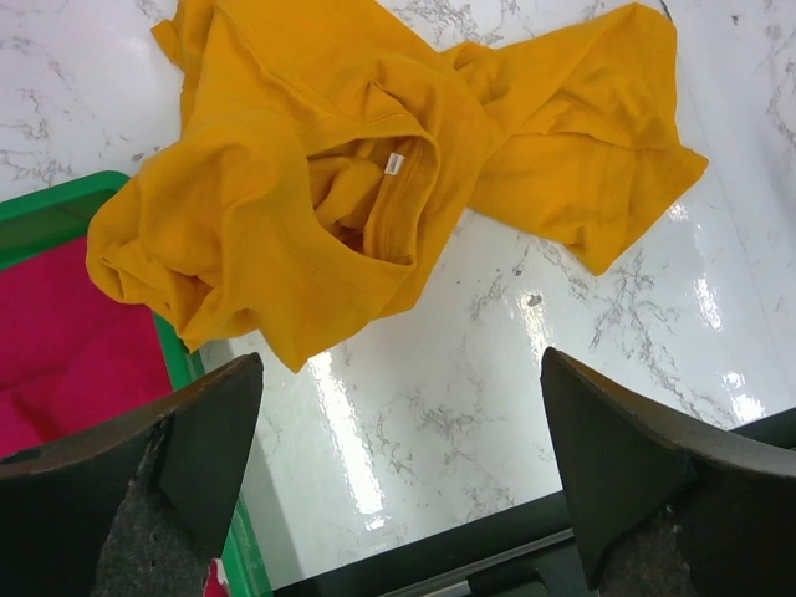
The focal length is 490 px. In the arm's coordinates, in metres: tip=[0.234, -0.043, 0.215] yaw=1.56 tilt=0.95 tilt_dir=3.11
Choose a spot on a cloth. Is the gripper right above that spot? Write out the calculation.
Cloth: at (269, 223)
Spot straight below the gripper: (394, 345)
Gap right in the picture: about -0.056 m
Gap up in the picture: about 0.056 m
Picture right, in the arm's axes = (cos(yaw), sin(yaw)) = (cos(1.56), sin(1.56)) = (0.011, 1.000)
Picture up, in the arm's axes = (-sin(yaw), cos(yaw)) = (-1.000, 0.011)
Move = gap right * picture right + gap up * picture up = -0.056 * (0.011, 1.000) + 0.056 * (-1.000, 0.011) = (-0.057, -0.055) m
Goal = tip + move = (0.234, -0.043) + (-0.057, -0.055) = (0.177, -0.098) m
Distance to move = sqrt((-0.057)^2 + (-0.055)^2) = 0.079 m
Lined up (within 0.02 m)? 0.079 >= 0.02, so no
